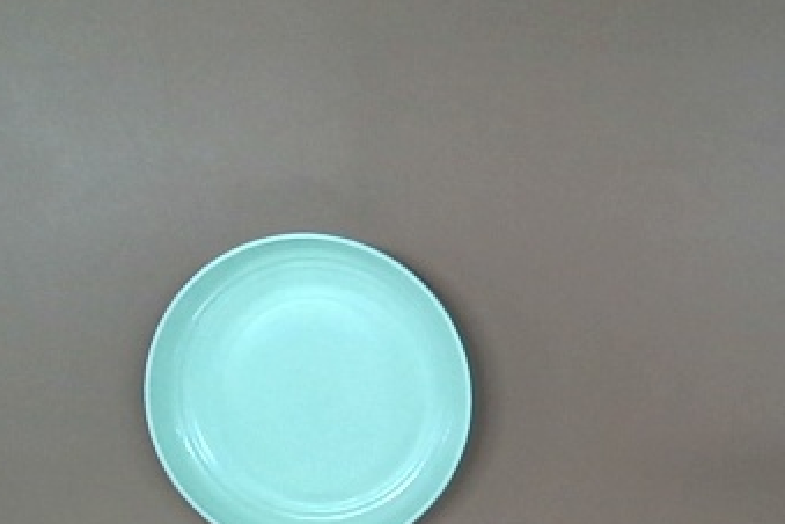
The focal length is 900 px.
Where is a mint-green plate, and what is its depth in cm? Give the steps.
Position in the image: (306, 376)
Edge pixels: (147, 395), (471, 395)
Size in the image = 471 - 147 = 324 px
Physical size ≈ 19.8 cm
Depth = focal length * physical size / size in the image = 900 * 19.8 / 324 = 55.0 cm
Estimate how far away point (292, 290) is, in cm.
55.2
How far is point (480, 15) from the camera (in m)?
0.537
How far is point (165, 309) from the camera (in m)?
0.563
